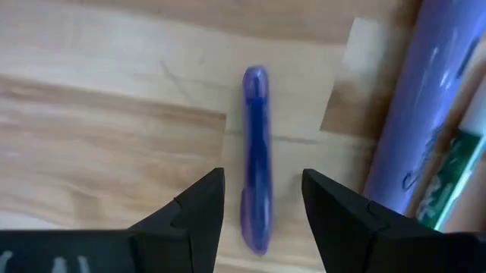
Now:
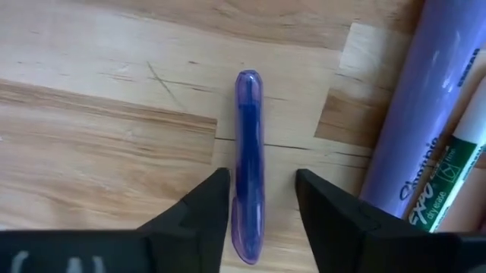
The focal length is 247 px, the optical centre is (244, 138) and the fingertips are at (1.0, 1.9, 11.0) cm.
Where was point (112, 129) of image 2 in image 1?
[127, 124]
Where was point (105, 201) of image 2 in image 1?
[122, 193]
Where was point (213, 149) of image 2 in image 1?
[222, 143]
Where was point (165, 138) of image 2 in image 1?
[177, 133]
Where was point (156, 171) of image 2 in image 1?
[168, 165]
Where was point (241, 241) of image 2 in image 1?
[249, 230]
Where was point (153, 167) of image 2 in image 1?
[165, 161]
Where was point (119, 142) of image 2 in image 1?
[134, 137]
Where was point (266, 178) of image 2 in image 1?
[273, 171]
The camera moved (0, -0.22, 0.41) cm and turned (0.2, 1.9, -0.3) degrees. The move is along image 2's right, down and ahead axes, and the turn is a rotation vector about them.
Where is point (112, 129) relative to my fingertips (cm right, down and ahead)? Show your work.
Match in image 1: (127, 124)
Lens distortion: small
Corrected for the turn = (127, 124) rotated by (-0.2, -1.9, 0.3) degrees = (117, 124)
Parallax in x = 117 - 112 = 5 px, too small to triangulate
Depth by eye ≈ 9.2 cm
Right of the camera = (x - centre x) * depth / focal length = (112 - 244) * 9.2 / 247 = -4.9 cm
Down from the camera = (y - centre y) * depth / focal length = (129 - 138) * 9.2 / 247 = -0.3 cm
From the fingertips = (right, down, depth) - fingertips = (-4.9, -0.3, 9.2) - (1.0, 1.9, 11.0) = (-5.9, -2.2, -1.8) cm
Between the fingers? no
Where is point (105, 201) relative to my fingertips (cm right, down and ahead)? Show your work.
Match in image 1: (122, 193)
Lens distortion: small
Corrected for the turn = (122, 193) rotated by (-0.2, -1.9, 0.3) degrees = (111, 194)
Parallax in y = 194 - 201 = -7 px, too small to triangulate
Depth by eye ≈ 10.7 cm
Right of the camera = (x - centre x) * depth / focal length = (105 - 244) * 10.7 / 247 = -6.0 cm
Down from the camera = (y - centre y) * depth / focal length = (201 - 138) * 10.7 / 247 = 2.7 cm
From the fingertips = (right, down, depth) - fingertips = (-6.0, 2.7, 10.7) - (1.0, 1.9, 11.0) = (-7.0, 0.8, -0.3) cm
Between the fingers? no
